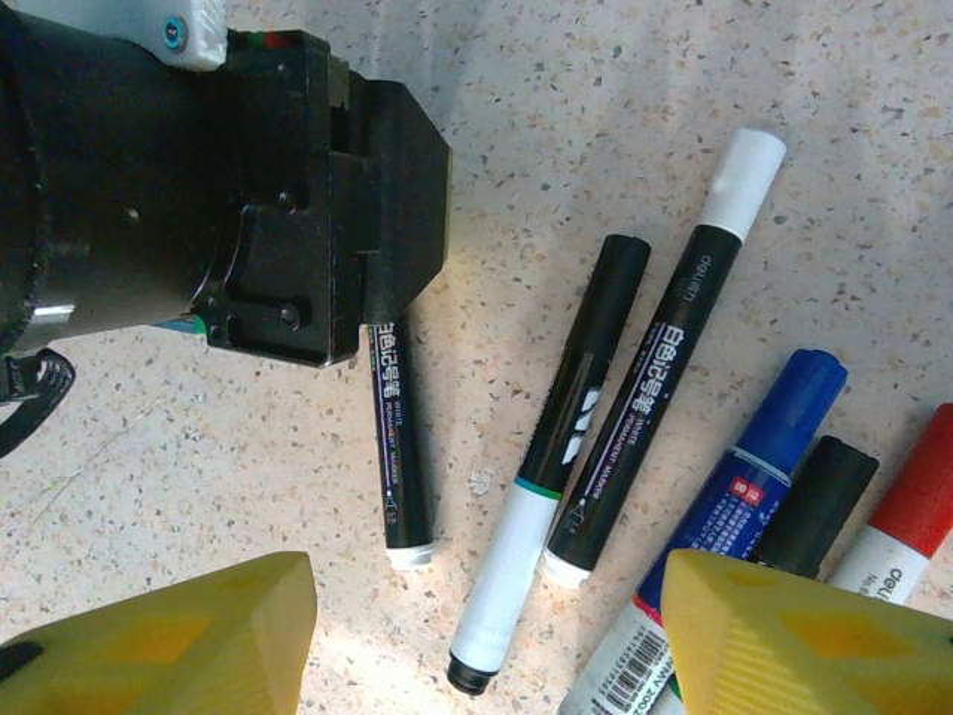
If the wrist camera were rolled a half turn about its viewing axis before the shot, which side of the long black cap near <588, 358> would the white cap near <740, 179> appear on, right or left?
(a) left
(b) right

(a)

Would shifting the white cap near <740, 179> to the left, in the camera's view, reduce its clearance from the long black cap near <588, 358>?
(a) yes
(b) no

(a)

